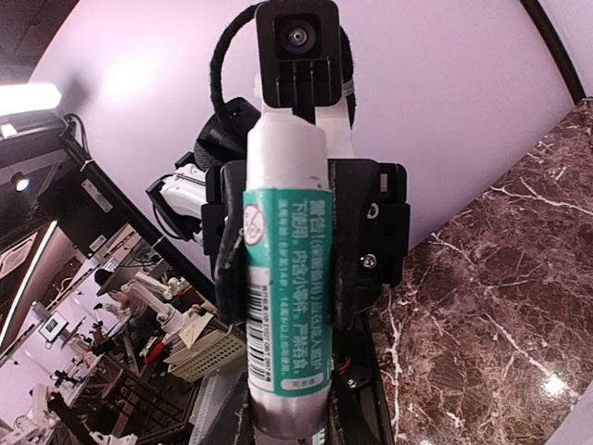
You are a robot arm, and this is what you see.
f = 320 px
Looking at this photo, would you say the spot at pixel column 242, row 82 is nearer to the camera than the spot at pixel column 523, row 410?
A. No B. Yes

A. No

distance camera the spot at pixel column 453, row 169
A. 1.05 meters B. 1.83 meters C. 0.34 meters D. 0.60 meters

D. 0.60 meters

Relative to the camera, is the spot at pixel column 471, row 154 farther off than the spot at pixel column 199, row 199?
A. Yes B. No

A. Yes

